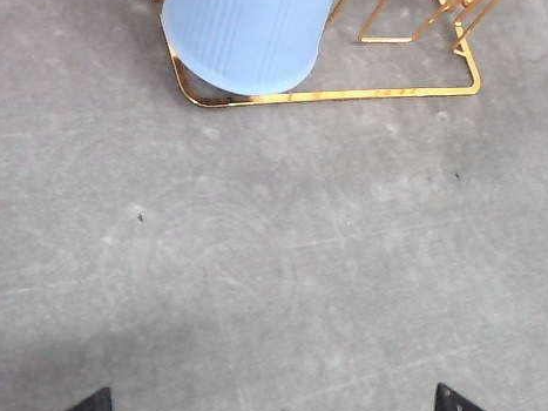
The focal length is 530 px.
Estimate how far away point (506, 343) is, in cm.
33.6
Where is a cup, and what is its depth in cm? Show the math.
Location: (250, 44)
Edges: (170, 44), (318, 44)
Apparent size = 318 - 170 = 148 px
True size: about 7.6 cm
Depth = focal length * true size / apparent size = 530 * 7.6 / 148 = 27.2 cm
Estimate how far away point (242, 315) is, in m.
0.281
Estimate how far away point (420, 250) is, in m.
0.338
